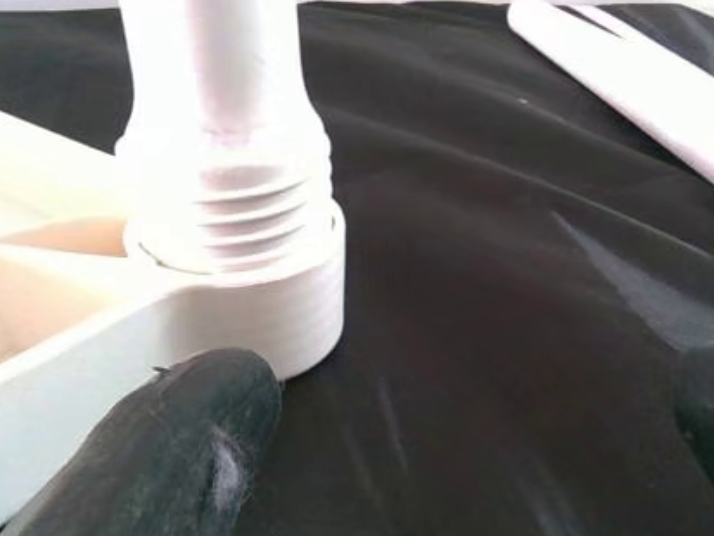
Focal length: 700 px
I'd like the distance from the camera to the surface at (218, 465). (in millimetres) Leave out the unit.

79

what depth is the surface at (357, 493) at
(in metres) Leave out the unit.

0.145

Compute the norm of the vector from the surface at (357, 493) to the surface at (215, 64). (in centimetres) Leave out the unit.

8.9

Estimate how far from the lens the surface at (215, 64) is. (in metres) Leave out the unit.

0.134

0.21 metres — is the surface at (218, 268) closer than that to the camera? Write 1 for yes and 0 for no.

1

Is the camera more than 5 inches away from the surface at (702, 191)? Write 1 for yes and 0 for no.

1

